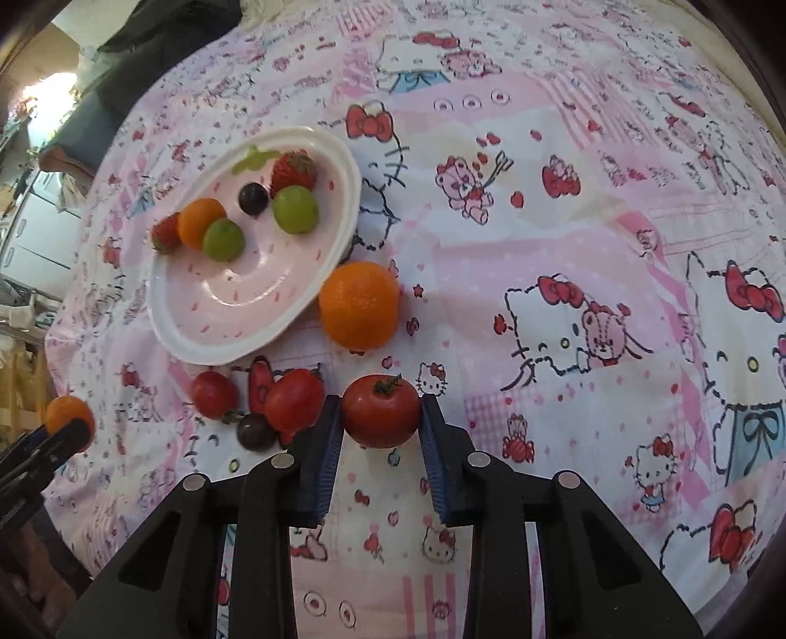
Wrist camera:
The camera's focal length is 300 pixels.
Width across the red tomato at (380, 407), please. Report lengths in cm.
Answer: 2.8 centimeters
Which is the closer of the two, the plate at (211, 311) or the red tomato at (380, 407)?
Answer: The red tomato
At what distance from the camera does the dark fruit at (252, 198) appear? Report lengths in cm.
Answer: 21.0 centimeters
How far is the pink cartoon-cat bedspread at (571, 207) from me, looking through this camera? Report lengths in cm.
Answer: 14.0 centimeters
